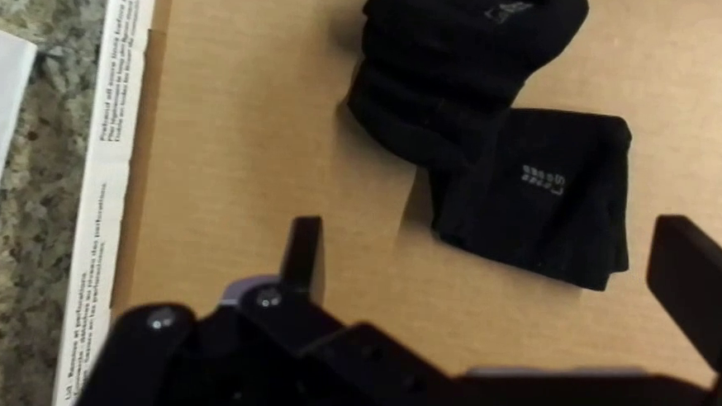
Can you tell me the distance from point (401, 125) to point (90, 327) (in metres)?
0.19

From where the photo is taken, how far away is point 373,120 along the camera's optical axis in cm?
30.8

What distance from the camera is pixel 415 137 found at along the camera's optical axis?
30.3cm

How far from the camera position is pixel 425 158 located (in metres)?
0.30

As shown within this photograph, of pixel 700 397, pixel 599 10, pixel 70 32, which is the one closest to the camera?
pixel 700 397

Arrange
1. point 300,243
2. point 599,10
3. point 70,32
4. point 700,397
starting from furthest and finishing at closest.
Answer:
point 70,32 > point 599,10 > point 300,243 > point 700,397

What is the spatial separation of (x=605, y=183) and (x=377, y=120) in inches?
4.72

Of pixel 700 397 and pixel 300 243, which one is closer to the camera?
pixel 700 397

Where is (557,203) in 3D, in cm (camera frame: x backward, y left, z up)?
(-31.0, -10.1, 0.0)

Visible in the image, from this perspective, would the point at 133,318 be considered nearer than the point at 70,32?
Yes

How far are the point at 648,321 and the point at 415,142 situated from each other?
6.21 inches

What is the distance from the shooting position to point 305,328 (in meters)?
0.11

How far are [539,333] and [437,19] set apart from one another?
0.17 meters

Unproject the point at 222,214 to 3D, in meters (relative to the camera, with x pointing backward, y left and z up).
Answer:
(-0.330, 0.075, -0.006)

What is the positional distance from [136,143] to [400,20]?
15.6 centimetres

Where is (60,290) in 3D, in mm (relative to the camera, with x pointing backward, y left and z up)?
(-344, 167, -48)

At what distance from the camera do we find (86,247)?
1.000 feet

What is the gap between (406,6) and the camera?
0.28 m

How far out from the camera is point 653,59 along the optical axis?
30.7cm

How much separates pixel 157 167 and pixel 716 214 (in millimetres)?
298

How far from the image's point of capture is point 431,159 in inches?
11.88

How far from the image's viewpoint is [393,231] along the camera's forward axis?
0.33 meters

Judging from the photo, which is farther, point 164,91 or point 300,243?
point 164,91
